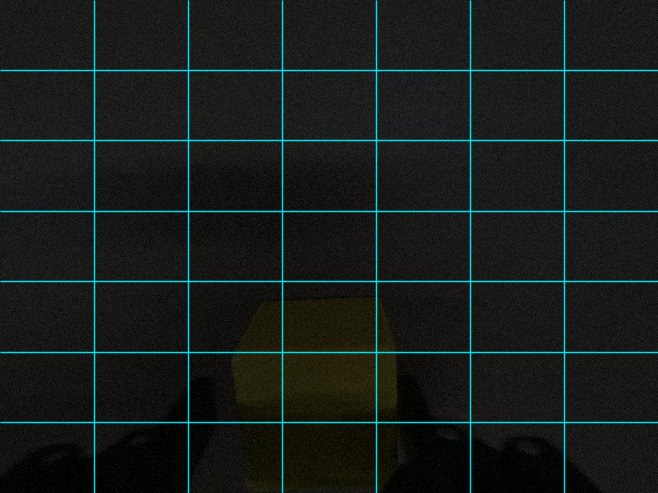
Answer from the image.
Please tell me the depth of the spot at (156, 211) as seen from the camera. about 16.0 centimeters
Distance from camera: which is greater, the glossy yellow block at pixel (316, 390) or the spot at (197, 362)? the spot at (197, 362)
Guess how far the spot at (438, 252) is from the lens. about 16.1 centimeters
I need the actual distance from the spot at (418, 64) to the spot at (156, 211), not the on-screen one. about 11.7 centimeters
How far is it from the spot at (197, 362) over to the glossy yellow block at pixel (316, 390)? about 7.5 centimeters
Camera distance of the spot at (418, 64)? about 14.7 centimeters
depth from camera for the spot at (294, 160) about 15.5 centimeters
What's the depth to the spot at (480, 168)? about 15.4 centimeters
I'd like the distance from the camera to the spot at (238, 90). about 15.0 centimeters
